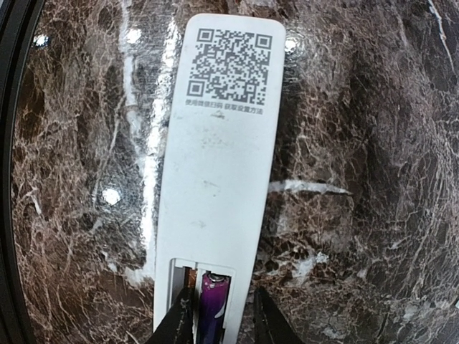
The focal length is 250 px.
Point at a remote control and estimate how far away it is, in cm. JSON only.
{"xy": [223, 180], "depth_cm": 7.8}
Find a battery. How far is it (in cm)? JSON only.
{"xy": [213, 304], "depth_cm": 8.1}
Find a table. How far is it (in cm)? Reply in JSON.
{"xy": [344, 107], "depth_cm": 9.3}
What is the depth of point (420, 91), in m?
0.088
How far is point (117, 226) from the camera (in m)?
0.105
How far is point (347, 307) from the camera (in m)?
0.099
